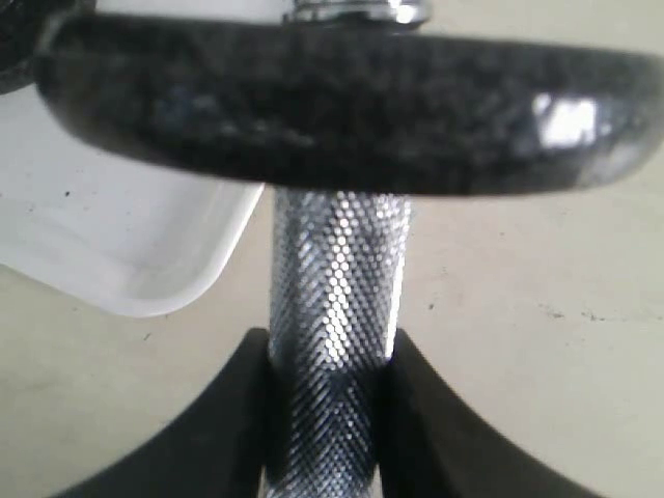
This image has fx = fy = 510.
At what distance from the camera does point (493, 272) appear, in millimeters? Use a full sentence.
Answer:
The range from the camera to point (493, 272) is 202 mm.
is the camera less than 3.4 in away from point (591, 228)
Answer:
No
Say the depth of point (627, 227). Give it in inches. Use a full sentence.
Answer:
The estimated depth of point (627, 227) from the camera is 8.2 in.
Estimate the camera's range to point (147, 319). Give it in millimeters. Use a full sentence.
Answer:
The distance from the camera to point (147, 319) is 192 mm.
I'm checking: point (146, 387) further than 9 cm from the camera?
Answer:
Yes
